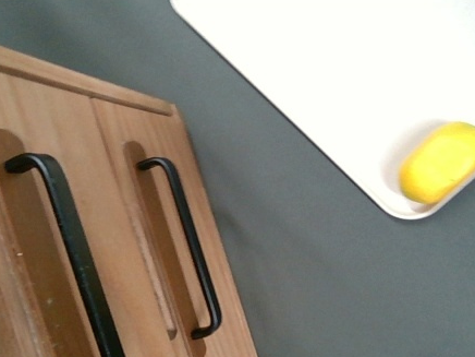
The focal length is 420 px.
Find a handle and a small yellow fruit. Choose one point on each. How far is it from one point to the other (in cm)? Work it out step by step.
Handle: pixel (22, 164), depth ≈ 24.0 cm
Small yellow fruit: pixel (452, 151), depth ≈ 36.2 cm
Difference in the image plane ≈ 31.8 cm
Depth difference = 36.2 - 24.0 = 12.2 cm
Straight-line distance = √(difference in the image plane² + depth difference²) = √(31.8² + 12.2²) = 34.1 cm
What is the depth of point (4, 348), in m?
0.217
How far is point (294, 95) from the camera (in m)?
0.448
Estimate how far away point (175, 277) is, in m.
0.385
